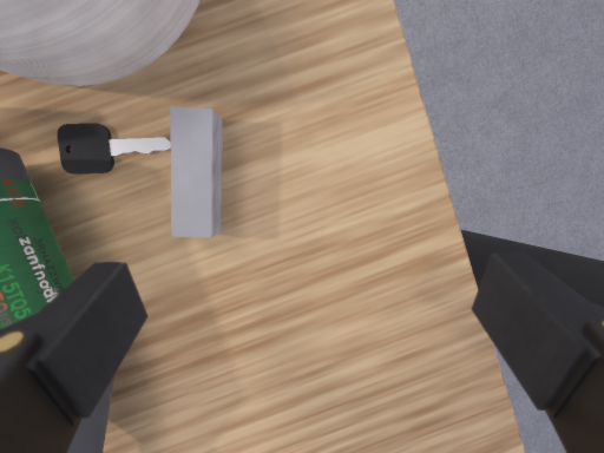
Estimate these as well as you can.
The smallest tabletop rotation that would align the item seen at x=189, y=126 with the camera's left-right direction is 87°.
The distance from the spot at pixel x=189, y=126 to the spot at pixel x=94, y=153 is 6.2 centimeters.
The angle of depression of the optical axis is 82°.
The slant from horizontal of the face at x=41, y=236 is 83°.
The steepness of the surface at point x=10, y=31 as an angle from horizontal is 87°.
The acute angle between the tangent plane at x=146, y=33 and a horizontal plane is 84°.
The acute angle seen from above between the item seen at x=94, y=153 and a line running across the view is 3°.
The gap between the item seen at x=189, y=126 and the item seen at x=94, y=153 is 0.7 centimeters.
